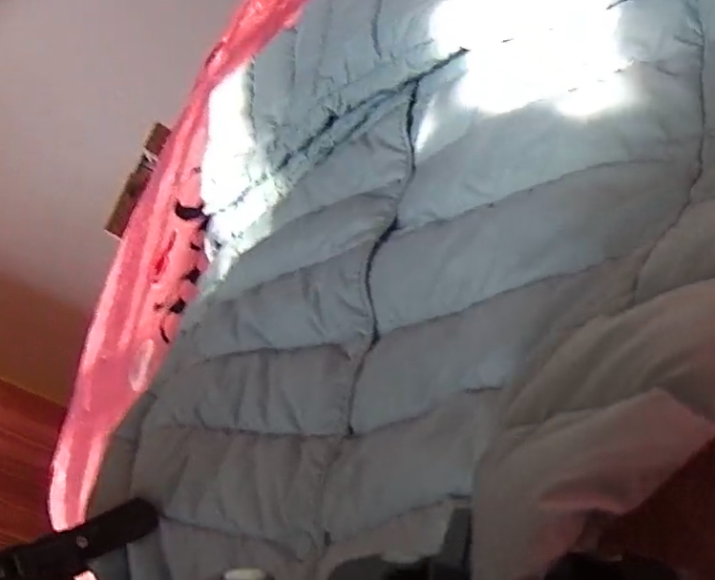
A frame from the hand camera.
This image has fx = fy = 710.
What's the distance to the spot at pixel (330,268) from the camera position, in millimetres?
322 millimetres.
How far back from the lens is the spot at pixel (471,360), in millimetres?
230 millimetres.
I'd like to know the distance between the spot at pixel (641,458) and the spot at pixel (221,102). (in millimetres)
443 millimetres.
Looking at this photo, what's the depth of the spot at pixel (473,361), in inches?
9.0 inches.
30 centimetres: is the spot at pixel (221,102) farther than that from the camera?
Yep.
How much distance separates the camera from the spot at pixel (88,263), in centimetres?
160.7 centimetres.
